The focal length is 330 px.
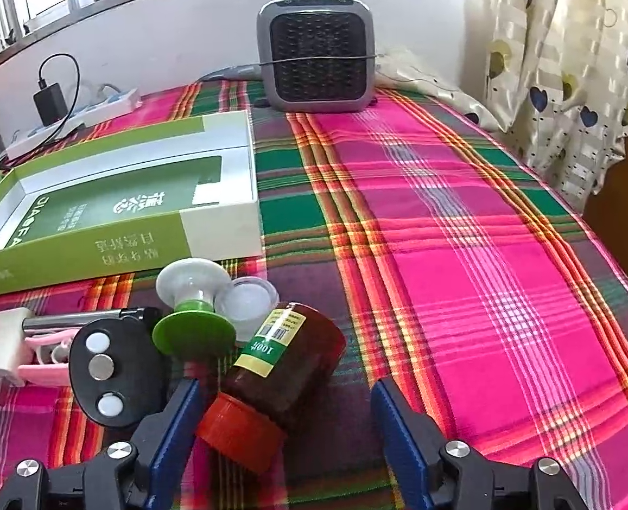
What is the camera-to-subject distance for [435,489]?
0.200 feet

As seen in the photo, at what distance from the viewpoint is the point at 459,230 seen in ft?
0.638

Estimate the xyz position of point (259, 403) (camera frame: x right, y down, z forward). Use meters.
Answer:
(-0.017, 0.047, 0.097)

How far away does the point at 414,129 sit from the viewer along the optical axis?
1.032 feet

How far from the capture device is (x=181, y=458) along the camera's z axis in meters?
0.077

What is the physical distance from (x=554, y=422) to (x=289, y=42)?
35.6cm

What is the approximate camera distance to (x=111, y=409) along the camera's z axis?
101mm

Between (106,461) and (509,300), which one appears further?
(509,300)

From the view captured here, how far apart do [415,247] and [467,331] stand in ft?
0.191

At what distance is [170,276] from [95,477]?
0.090 m

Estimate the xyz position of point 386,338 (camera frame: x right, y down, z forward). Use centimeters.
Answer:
(3.2, 3.5, 14.0)

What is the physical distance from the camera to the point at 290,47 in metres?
0.286

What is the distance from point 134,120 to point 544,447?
521 mm

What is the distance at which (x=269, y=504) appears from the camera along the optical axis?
0.292ft

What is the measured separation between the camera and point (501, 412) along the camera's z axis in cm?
11.2

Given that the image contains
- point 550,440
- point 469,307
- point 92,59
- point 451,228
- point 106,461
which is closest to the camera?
point 106,461

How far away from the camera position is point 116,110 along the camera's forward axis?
41.2 cm

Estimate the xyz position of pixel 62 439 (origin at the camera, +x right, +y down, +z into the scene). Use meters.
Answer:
(-0.109, 0.077, 0.097)

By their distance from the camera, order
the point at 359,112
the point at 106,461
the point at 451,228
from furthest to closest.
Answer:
the point at 359,112 → the point at 451,228 → the point at 106,461

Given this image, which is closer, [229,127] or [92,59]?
[229,127]

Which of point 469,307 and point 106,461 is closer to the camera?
point 106,461

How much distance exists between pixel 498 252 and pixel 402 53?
45.7 cm

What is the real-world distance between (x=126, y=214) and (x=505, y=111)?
0.554 m
